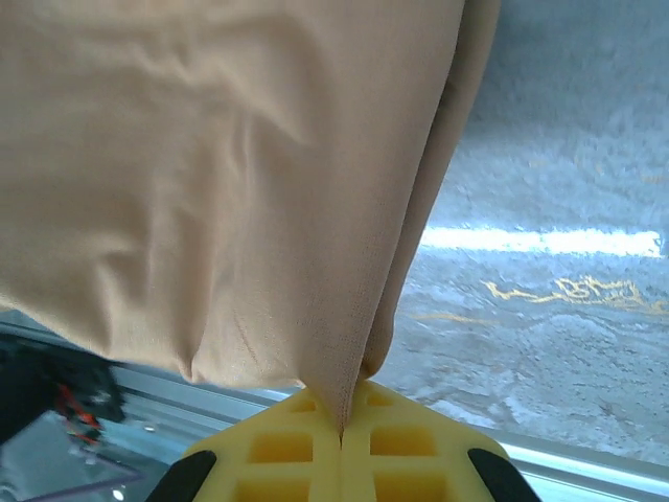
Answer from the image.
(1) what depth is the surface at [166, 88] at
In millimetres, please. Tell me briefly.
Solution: Seen from the camera, the surface at [166, 88] lies at a depth of 185 mm.
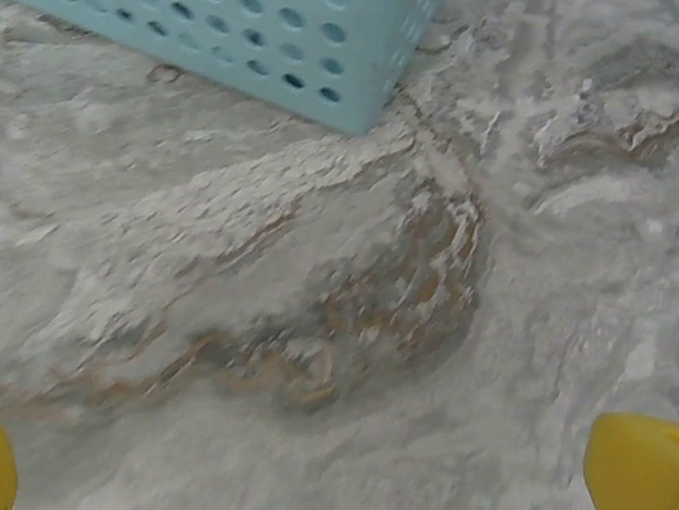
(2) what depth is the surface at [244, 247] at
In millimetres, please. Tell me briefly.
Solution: Seen from the camera, the surface at [244, 247] lies at a depth of 207 mm.
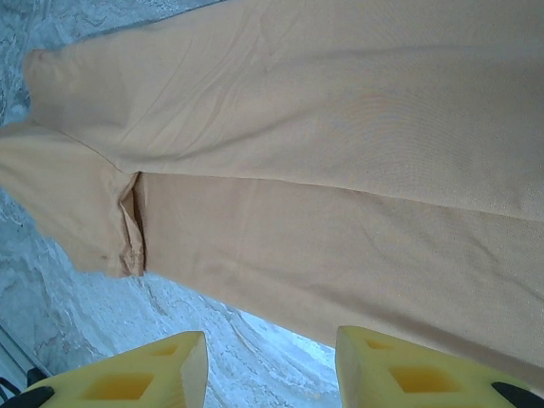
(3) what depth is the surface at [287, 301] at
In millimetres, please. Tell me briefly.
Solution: Seen from the camera, the surface at [287, 301] lies at a depth of 230 mm.
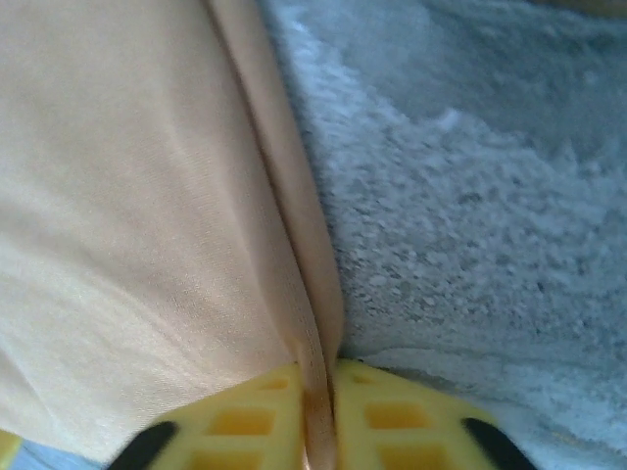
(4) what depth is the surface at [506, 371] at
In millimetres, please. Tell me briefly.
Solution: Seen from the camera, the surface at [506, 371] lies at a depth of 73 mm.
